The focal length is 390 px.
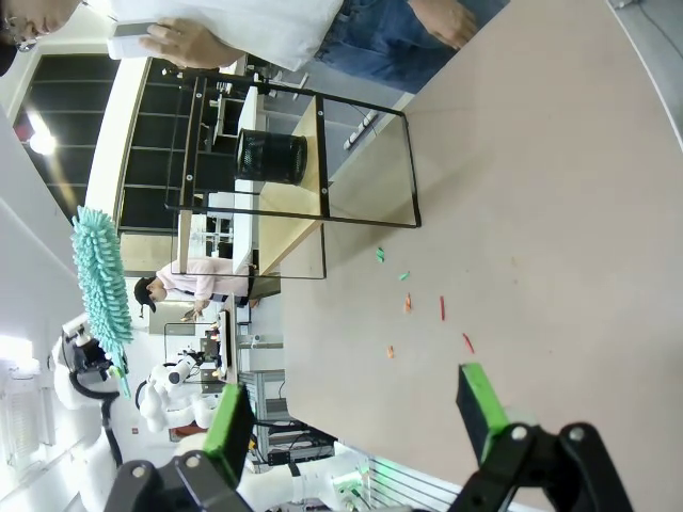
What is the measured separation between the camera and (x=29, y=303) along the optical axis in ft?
8.318

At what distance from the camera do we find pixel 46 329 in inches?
113.43

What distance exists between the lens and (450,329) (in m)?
0.499

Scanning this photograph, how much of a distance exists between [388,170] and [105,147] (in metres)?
5.595

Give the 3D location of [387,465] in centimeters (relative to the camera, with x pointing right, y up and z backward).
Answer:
(11.6, -51.3, -88.0)

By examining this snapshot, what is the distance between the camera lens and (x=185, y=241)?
1.898ft

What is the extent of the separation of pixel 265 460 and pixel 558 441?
2504mm

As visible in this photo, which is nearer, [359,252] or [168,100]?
[359,252]

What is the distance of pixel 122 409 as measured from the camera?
5.015 meters

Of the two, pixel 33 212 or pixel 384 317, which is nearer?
pixel 384 317

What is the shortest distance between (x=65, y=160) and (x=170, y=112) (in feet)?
5.847

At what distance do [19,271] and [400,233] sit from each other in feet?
10.691

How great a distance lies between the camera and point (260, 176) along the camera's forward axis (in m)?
0.575

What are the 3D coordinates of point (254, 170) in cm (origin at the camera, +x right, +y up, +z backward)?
(-13.5, 14.4, -56.7)

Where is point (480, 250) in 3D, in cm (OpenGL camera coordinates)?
(17.0, 1.7, -45.1)

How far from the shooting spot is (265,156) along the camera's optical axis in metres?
0.562

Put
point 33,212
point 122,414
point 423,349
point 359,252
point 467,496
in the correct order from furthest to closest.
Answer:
point 122,414 → point 33,212 → point 359,252 → point 423,349 → point 467,496

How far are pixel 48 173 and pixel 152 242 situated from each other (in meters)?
2.009

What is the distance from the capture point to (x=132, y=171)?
195.99 inches

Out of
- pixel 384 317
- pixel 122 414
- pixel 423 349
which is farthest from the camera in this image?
pixel 122 414

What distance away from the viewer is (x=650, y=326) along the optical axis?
0.244 m

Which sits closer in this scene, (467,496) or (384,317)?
(467,496)

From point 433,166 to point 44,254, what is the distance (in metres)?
3.786
